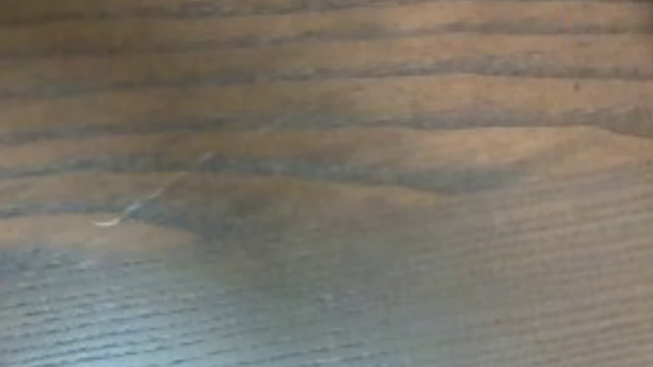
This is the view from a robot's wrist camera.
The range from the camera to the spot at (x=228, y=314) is 23.7 cm.
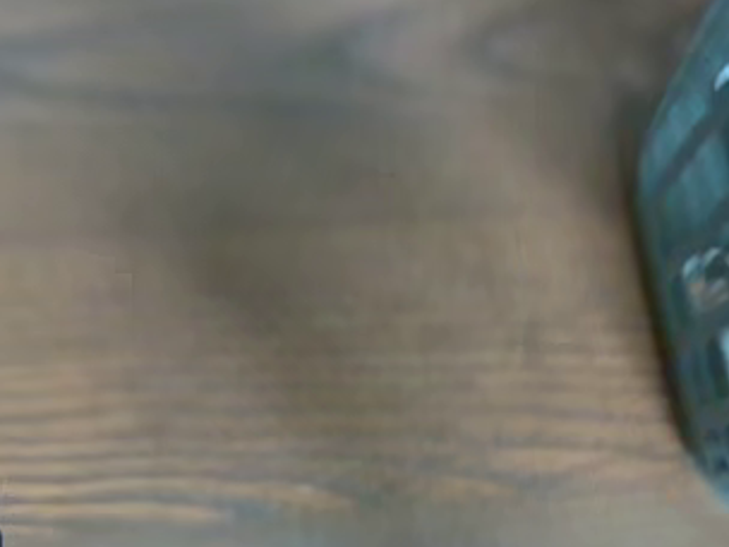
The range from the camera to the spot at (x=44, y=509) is 37.0 cm.
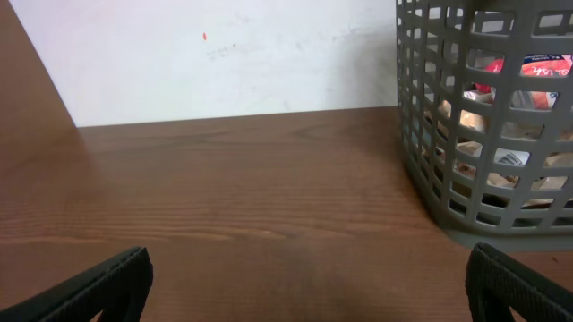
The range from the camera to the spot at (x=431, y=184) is 29.9 cm.
